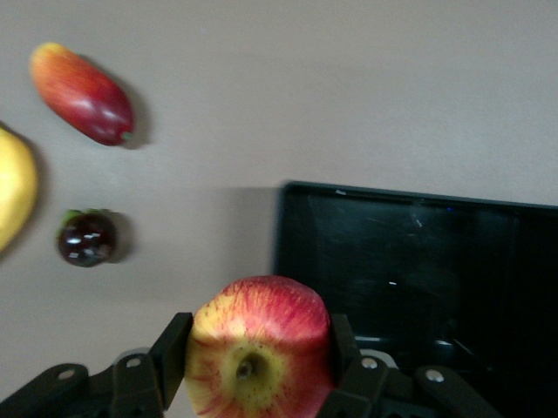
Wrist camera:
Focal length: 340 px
Query: If I'm looking through this camera, how far away is the small dark fruit at x=86, y=239 in centimetres? A rough figure will do. Say it as you would aloud.
Result: Thirty-five centimetres
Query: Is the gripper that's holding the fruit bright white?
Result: No, the gripper is black.
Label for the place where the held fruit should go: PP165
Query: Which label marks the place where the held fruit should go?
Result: PP165
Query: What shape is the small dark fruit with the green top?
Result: It is round, almost like a ball.
Query: How far is the yellow banana at x=11, y=188 away from the small dark fruit at x=86, y=239 in centimetres? A rough figure will do. Say it as you would aloud.
Result: Ten centimetres
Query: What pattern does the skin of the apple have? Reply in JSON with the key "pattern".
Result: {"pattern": "red streaks over yellow"}
